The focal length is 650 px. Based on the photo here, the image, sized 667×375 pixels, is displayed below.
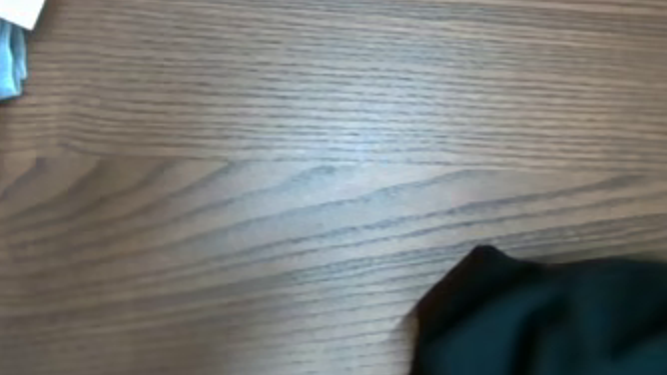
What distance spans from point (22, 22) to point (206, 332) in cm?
17.1

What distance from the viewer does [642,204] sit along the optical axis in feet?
1.26

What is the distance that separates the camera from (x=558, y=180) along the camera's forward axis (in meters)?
0.38

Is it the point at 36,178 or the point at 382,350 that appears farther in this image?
the point at 382,350

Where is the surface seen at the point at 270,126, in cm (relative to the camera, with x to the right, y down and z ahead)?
(-3.3, -3.2, 35.3)

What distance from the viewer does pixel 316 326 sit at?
35.3 centimetres

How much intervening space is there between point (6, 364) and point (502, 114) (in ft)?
0.98

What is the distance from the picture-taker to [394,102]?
36.3 centimetres

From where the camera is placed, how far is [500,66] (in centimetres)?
37.3

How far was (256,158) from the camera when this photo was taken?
0.35 meters

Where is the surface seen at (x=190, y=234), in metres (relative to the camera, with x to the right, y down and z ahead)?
(-0.075, 0.025, 0.345)

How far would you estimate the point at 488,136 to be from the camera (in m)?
0.37

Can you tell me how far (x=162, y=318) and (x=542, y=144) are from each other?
0.23 meters

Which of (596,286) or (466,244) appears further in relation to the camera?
(466,244)

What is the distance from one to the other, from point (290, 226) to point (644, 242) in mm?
214

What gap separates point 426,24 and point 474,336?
0.17 meters

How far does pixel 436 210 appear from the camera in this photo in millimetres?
365

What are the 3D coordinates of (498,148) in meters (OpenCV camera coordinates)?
(0.095, -0.022, 0.372)

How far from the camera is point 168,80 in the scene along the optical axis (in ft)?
1.13

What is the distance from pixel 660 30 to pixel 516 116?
0.11m

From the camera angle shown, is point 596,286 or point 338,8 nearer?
point 596,286
